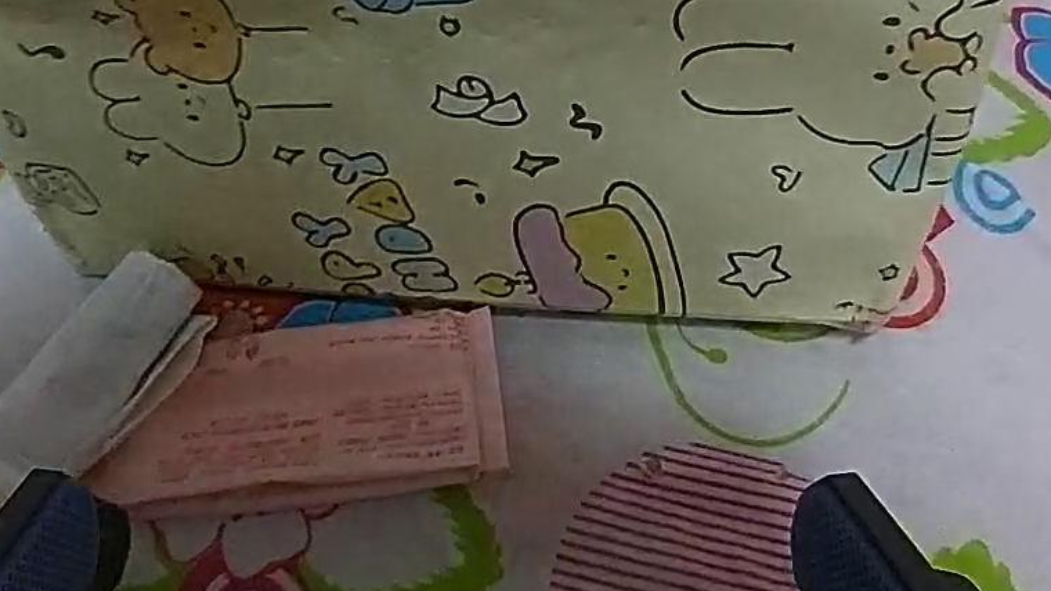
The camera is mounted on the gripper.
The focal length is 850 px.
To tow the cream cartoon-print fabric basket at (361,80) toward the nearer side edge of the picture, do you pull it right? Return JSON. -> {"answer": "no"}
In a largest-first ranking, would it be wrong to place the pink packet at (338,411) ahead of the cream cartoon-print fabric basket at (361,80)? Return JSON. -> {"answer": "yes"}
